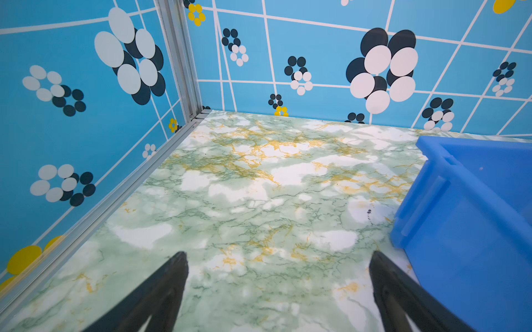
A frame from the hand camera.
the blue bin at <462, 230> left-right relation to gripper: Right
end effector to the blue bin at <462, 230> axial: 3.4 cm
